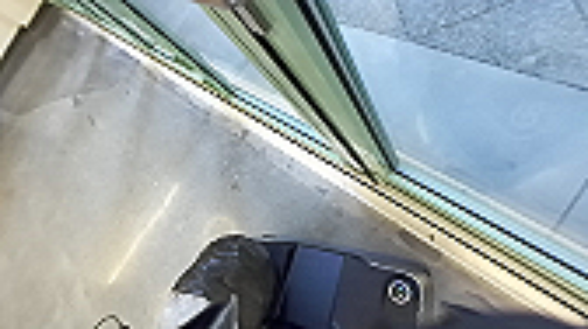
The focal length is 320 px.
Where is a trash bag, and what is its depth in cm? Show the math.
Pixel: (229, 271)
Edge pixels: (198, 257), (271, 298)
Span in pixels = √((271 − 198)² + (298 − 257)²) = 84 px
Physical span ≈ 23.4 cm
Distance from the camera = focal length × physical span ÷ span in pixels = 320 × 23.4 ÷ 84 = 89.1 cm
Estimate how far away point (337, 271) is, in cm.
93.5
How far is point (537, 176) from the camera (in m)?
0.905
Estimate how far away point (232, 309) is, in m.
0.138
